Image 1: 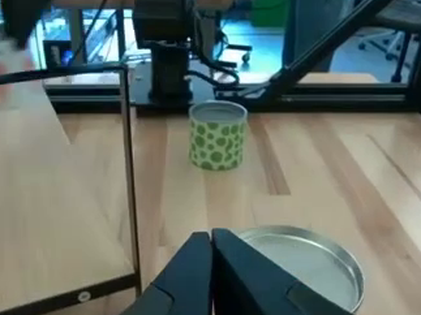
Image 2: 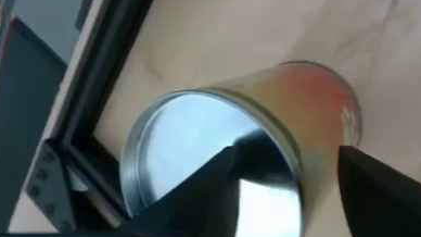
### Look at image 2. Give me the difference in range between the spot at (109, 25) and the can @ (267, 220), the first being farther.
By about 14.7 centimetres.

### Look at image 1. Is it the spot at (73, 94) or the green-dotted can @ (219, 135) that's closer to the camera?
The green-dotted can @ (219, 135), it seems.

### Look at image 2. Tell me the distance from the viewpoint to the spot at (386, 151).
I'd say 18.4 centimetres.

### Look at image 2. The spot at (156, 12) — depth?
The camera is 25.1 centimetres from the spot at (156, 12).

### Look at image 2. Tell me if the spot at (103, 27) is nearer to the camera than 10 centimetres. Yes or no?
no

